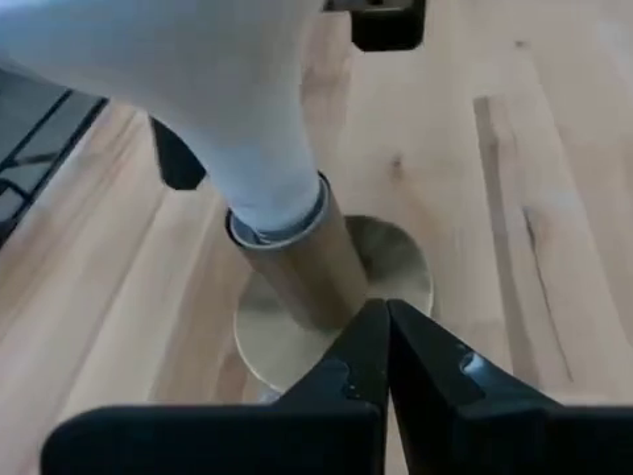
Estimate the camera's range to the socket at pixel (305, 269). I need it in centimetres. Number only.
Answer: 15.6
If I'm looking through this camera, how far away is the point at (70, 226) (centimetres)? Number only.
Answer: 33.3
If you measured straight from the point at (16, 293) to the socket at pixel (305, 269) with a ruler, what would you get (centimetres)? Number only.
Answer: 24.6
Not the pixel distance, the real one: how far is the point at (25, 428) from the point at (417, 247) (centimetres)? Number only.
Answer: 21.7
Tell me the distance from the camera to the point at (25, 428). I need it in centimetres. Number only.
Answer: 22.6
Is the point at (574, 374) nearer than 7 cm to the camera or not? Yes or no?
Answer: no
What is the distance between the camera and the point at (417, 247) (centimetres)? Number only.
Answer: 20.9
